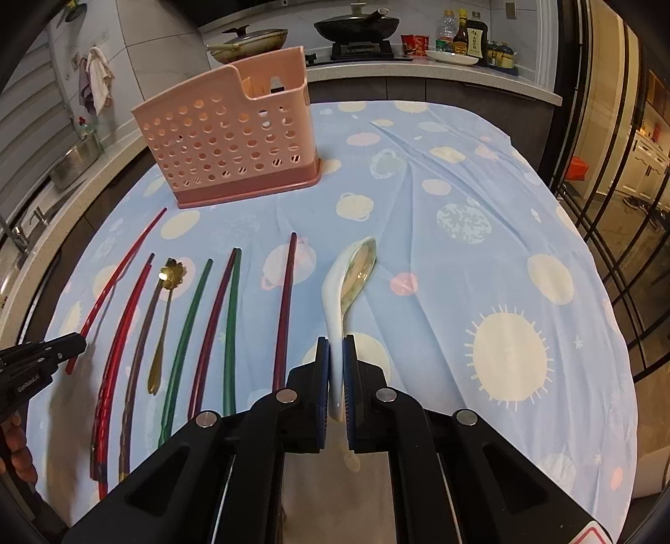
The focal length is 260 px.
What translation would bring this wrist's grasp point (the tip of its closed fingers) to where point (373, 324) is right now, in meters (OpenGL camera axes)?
(0.022, 0.010, -0.030)

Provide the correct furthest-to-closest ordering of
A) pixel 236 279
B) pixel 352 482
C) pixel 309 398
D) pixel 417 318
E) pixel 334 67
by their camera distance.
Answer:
pixel 334 67
pixel 236 279
pixel 417 318
pixel 352 482
pixel 309 398

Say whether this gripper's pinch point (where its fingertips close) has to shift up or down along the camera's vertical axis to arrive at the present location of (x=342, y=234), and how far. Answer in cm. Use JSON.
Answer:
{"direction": "up", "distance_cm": 7.4}

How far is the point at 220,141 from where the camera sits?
20.7 centimetres

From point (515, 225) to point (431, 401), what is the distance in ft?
0.587

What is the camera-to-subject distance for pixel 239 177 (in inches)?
9.58

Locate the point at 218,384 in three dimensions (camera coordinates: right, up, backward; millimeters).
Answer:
(-75, -66, -144)

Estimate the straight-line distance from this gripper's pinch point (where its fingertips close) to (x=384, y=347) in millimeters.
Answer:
34

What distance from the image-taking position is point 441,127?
0.337 meters

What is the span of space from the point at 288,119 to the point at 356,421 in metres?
0.238

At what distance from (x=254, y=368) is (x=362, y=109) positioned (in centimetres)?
44.5

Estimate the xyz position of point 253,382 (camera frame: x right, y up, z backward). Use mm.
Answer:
(-50, -61, -144)

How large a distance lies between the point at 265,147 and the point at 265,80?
0.083 metres

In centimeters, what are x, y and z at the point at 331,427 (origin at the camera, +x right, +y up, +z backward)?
(-0.3, -7.9, -12.5)

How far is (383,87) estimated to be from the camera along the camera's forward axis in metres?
0.599

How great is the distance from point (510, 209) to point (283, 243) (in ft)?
0.725

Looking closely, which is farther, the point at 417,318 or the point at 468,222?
the point at 468,222

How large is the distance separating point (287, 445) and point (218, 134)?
0.252 m

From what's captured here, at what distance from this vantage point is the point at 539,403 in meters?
0.111

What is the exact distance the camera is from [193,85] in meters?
0.152

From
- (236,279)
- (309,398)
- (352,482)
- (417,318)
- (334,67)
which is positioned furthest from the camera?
(334,67)

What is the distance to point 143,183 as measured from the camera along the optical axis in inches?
14.44

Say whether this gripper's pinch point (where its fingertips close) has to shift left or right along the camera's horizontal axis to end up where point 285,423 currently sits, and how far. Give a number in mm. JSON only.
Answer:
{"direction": "left", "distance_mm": 17}

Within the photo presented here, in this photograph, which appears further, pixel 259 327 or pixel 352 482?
pixel 259 327

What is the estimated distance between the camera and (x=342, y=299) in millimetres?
165

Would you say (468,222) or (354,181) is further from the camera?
(354,181)

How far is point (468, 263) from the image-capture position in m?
0.178
